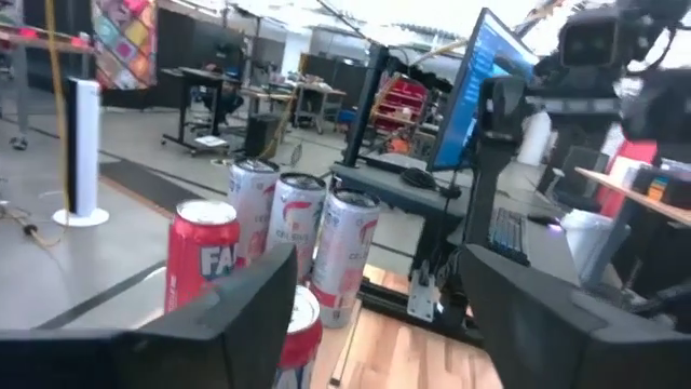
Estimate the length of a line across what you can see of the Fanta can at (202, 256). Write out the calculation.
Actual size ≈ 6.3 cm
Opposite edges: (168, 255), (238, 259)
Apparent size = √((238 − 168)² + (259 − 255)²) = 70 px
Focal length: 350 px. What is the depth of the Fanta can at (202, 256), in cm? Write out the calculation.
Depth = focal length × actual size ÷ apparent size = 350 × 6.3 ÷ 70 = 31.5 cm
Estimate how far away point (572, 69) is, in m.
0.344
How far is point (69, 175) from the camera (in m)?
2.189
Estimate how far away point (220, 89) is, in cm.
427.2
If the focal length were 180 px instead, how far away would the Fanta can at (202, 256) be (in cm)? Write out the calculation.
Depth = focal length × actual size ÷ apparent size = 180 × 6.3 ÷ 70 = 16.2 cm
